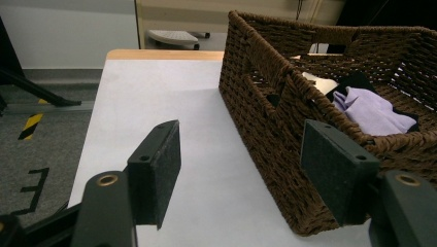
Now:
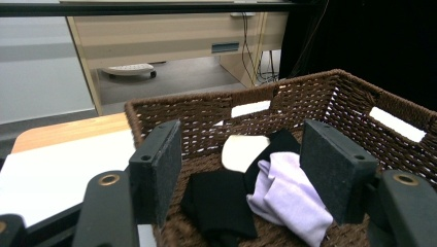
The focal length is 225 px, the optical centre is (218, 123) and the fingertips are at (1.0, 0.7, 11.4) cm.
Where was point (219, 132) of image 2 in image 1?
[294, 66]
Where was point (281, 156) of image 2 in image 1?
[358, 90]
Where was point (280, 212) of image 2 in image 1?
[360, 125]
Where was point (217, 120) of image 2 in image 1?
[296, 54]
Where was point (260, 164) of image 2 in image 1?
[335, 93]
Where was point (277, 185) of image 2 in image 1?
[360, 102]
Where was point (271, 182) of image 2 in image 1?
[349, 105]
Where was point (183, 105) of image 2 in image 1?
[273, 28]
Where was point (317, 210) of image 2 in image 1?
[396, 131]
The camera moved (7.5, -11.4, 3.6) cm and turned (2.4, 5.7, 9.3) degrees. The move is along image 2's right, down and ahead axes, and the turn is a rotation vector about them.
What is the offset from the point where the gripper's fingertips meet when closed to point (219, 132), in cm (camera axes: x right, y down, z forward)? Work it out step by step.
Same point in image 1: (294, 66)
Lens distortion: small
Corrected for the turn = (294, 66) rotated by (-2.4, -5.7, -9.3) degrees = (260, 68)
Disparity in y = 68 − 132 = -64 px
Pixels from centre = 68 − 123 = -55 px
Depth = (focal length × move down − pixels from centre × move ahead) ÷ disparity = (225 × (-11.4) − (-55) × 3.6) ÷ (-64) = (-2565 − (-198)) ÷ (-64) = -2367 ÷ (-64) = 37.0 cm
Right of the camera ≈ 0.0 cm
Down from the camera ≈ 1.4 cm
From the fingertips = (right, down, depth) − fingertips = (0.0, 1.4, 37.0) − (1.0, 0.7, 11.4) = (-1.0, 0.7, 25.6) cm
Is that point where the fingertips would close? no
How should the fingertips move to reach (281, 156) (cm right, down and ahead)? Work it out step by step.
Same point in image 1: (358, 90)
Lens distortion: small
Corrected for the turn = (358, 90) rotated by (-2.4, -5.7, -9.3) degrees = (322, 82)
Disparity in y = 82 − 156 = -74 px
Pixels from centre = 82 − 123 = -41 px
Depth = (focal length × move down − pixels from centre × move ahead) ÷ disparity = (225 × (-11.4) − (-41) × 3.6) ÷ (-74) = (-2565 − (-147.6)) ÷ (-74) = -2417.4 ÷ (-74) = 32.7 cm
Right of the camera = (x − centre x) × depth ÷ focal length = (281 − 218) × 32.7 ÷ 225 = 9.2 cm
Down from the camera = (y − centre y) × depth ÷ focal length = (156 − 123) × 32.7 ÷ 225 = 4.8 cm
From the fingertips = (right, down, depth) − fingertips = (9.2, 4.8, 32.7) − (1.0, 0.7, 11.4) = (8.2, 4.1, 21.3) cm
Is that point where the fingertips would close? no
